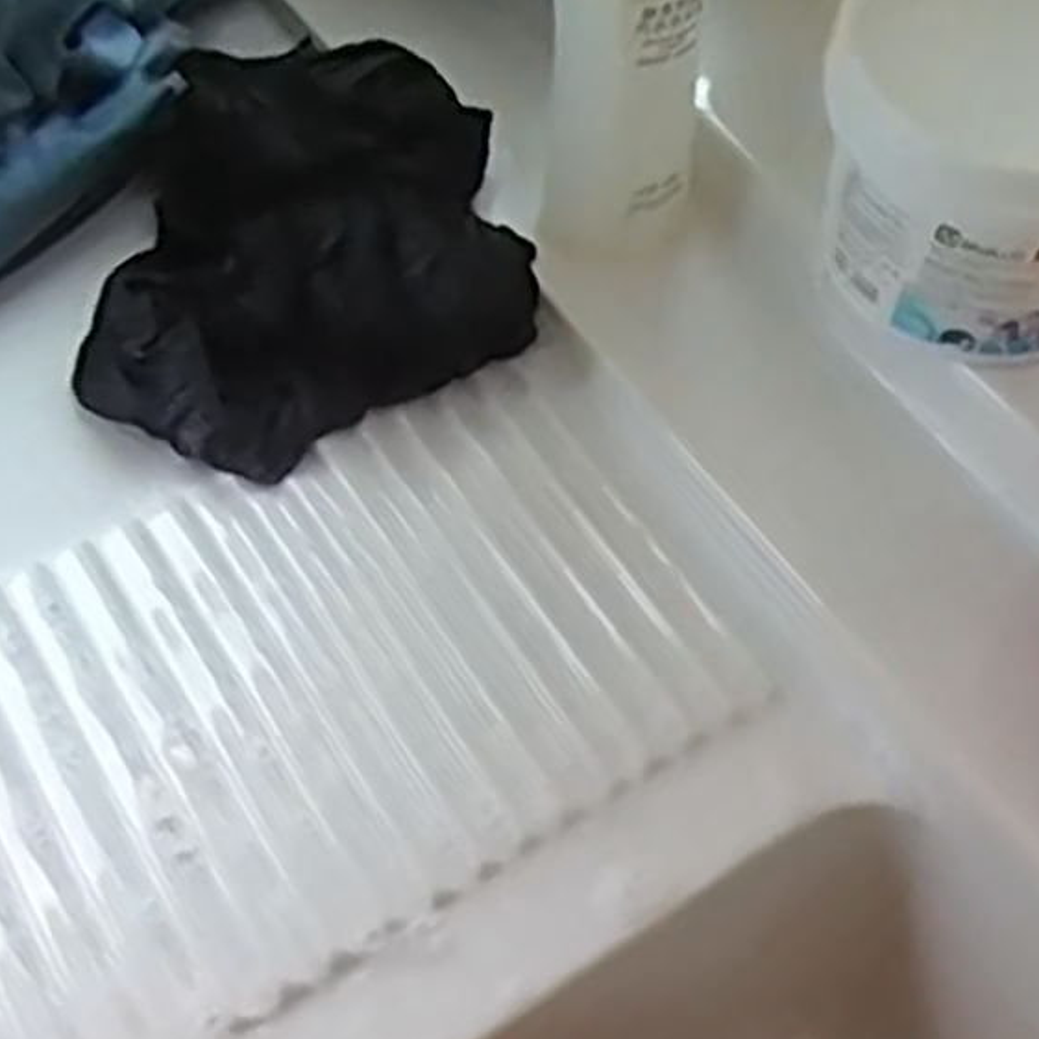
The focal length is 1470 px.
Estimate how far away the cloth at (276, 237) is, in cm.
56.7
